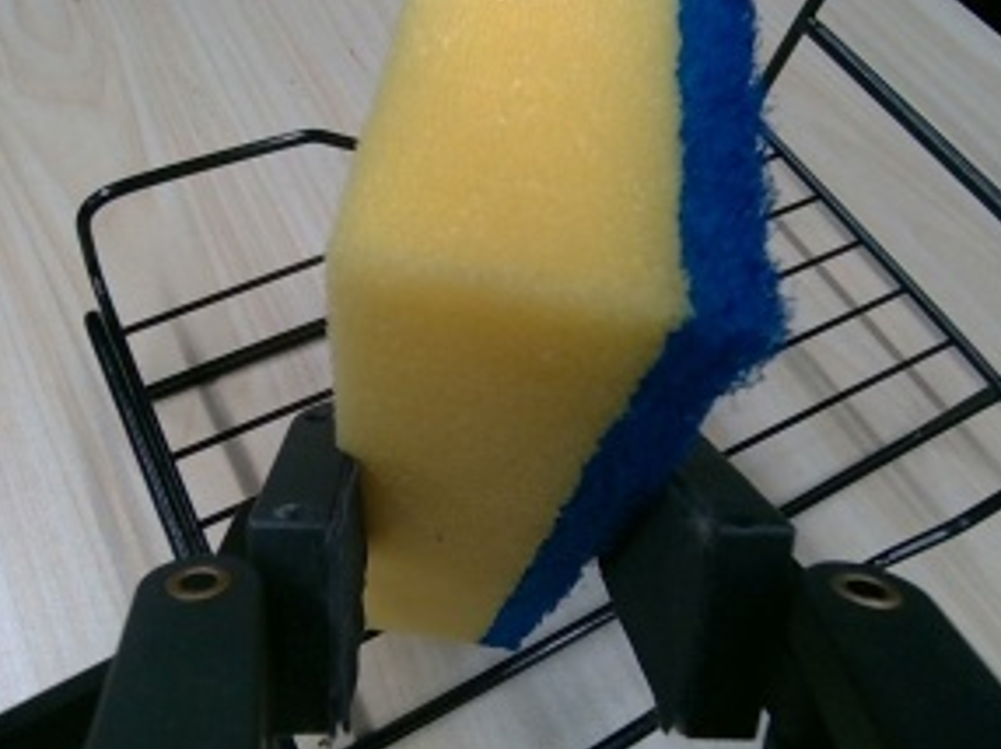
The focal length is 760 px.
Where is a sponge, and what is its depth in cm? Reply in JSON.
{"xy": [554, 306], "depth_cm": 6.0}
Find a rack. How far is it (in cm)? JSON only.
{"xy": [169, 376], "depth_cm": 21.1}
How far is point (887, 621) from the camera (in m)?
0.06
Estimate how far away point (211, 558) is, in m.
0.07
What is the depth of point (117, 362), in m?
0.17
